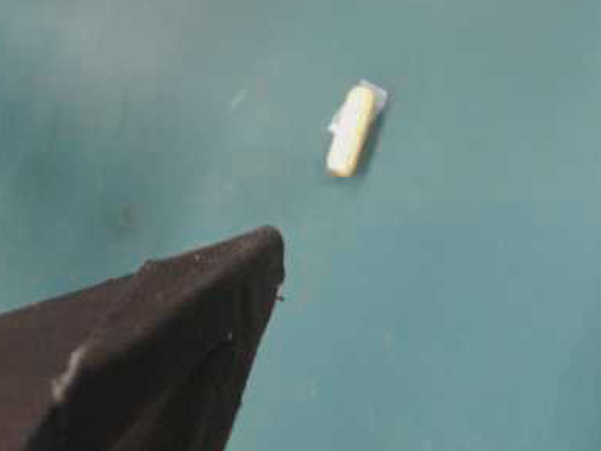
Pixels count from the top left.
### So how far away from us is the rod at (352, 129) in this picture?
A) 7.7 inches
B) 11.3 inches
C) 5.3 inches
B

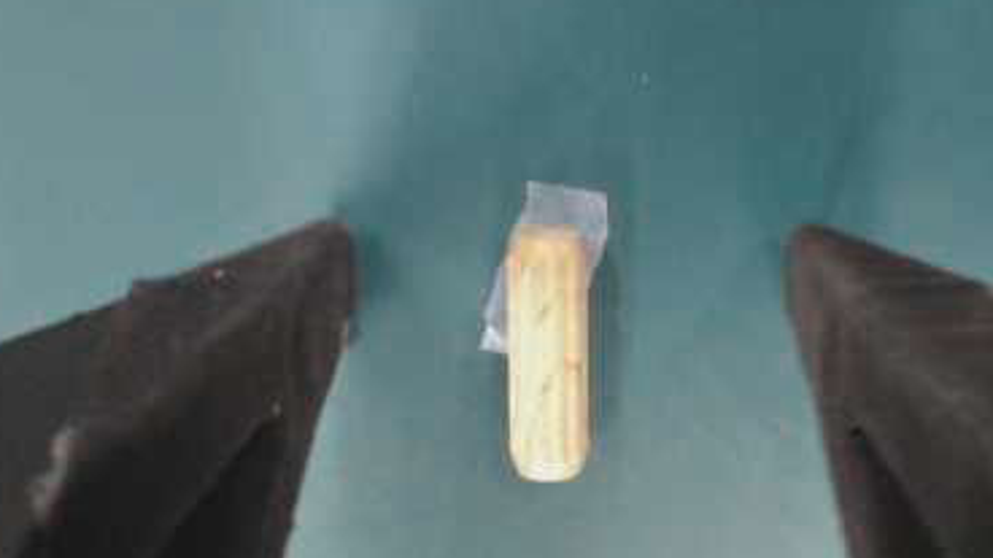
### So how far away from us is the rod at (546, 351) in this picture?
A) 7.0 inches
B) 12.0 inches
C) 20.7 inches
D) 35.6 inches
A

